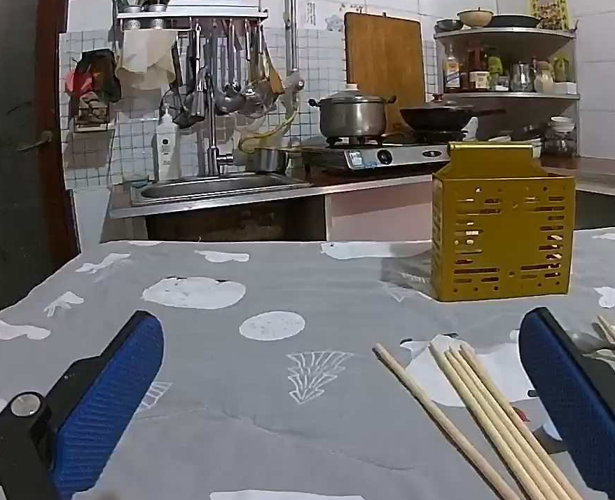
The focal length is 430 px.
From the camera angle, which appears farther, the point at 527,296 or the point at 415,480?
the point at 527,296

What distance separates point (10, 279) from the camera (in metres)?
1.45

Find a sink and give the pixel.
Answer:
[213,188]

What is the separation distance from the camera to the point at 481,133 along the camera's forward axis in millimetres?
2135

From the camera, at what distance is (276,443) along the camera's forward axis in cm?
24.8

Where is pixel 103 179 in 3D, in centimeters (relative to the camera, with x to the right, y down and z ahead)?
(-78.6, -24.9, 151.4)

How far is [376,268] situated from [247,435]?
0.32 meters

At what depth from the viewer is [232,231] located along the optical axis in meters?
1.25

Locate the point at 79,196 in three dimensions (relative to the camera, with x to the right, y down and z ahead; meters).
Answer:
(-0.879, -0.178, 1.493)

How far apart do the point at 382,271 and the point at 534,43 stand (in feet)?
6.47

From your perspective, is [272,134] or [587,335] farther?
[272,134]

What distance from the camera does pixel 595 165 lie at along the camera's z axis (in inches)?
58.81

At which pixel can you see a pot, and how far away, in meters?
[353, 115], 1.450 meters

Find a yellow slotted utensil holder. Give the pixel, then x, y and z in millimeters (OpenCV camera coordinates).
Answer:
(503,238), at (202, -9, 415)

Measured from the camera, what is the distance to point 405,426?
257 mm

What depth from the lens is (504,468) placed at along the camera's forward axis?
0.20 metres

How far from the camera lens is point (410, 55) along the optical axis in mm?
1899

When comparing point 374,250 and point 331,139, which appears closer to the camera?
point 374,250

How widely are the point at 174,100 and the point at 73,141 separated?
1.406ft

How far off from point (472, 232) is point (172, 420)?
329 millimetres
